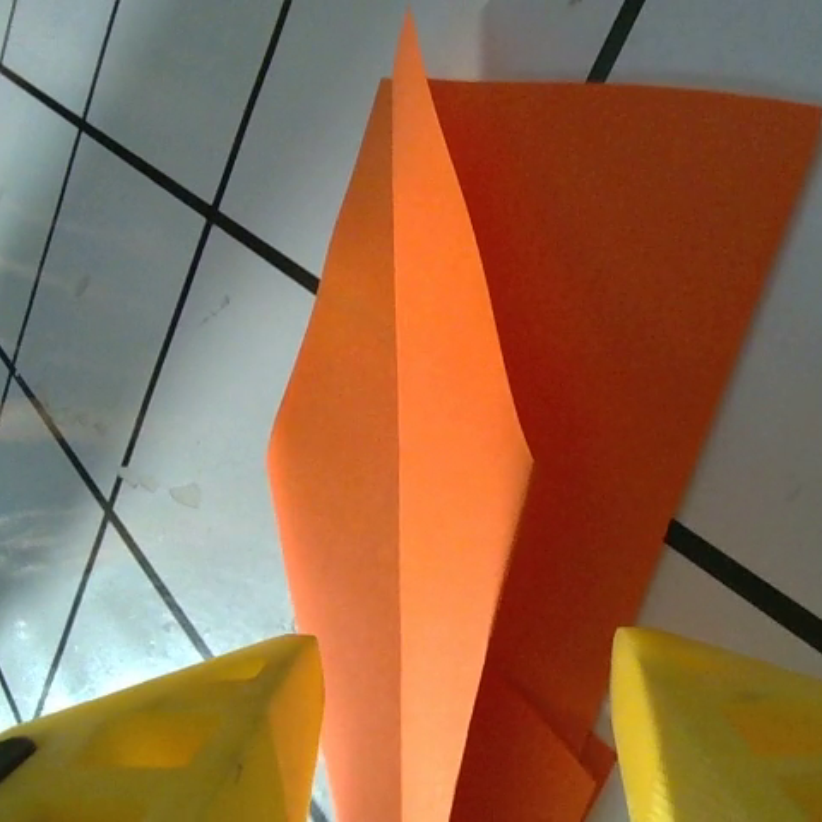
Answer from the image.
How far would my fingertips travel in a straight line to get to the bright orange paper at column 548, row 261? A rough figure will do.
7 cm.
